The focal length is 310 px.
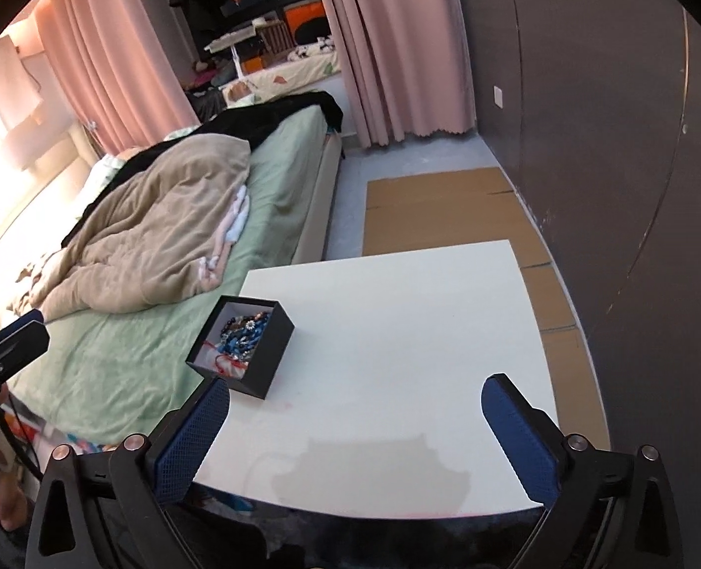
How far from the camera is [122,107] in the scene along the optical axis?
1419 millimetres

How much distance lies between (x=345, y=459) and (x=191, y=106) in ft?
7.088

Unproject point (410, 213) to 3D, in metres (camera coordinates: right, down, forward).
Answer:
(0.253, -0.300, 1.243)

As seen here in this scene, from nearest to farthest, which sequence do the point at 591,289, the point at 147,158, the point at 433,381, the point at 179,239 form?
the point at 433,381 < the point at 179,239 < the point at 591,289 < the point at 147,158

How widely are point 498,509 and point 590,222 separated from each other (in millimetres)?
748

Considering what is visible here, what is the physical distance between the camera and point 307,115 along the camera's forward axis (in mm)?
1141

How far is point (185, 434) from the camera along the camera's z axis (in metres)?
0.073

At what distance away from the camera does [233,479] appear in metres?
0.291

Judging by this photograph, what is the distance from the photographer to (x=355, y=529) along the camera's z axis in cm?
53.6

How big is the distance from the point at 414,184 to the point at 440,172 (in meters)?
0.163

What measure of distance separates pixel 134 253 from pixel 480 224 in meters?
1.148

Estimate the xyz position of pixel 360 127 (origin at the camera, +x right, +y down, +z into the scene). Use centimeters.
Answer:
(5.5, -89.2, 157.3)

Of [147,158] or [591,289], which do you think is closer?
[591,289]

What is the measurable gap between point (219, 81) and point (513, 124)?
2.057 metres

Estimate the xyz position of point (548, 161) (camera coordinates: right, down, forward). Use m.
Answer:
(0.654, -0.411, 0.797)

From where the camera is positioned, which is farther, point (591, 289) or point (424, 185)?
point (424, 185)

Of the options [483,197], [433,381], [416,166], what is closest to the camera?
[433,381]

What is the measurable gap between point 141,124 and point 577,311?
2.587 m

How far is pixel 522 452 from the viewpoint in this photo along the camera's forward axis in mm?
70

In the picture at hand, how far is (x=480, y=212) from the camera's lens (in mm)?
1138

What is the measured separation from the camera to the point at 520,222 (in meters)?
1.047

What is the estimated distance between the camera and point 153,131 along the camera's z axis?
5.304 ft

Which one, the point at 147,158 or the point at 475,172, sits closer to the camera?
the point at 147,158
